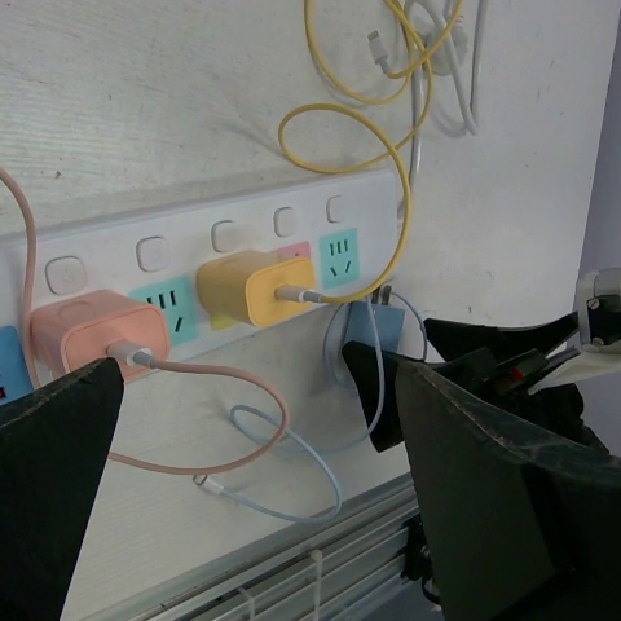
> Reading the image from right to left, which do you come to first, the yellow plug or the pink charger?
(A) the pink charger
(B) the yellow plug
(B)
> If x runs from the photo's left edge rightward, is the pink charger's x minus the yellow plug's x positive?
(A) no
(B) yes
(A)
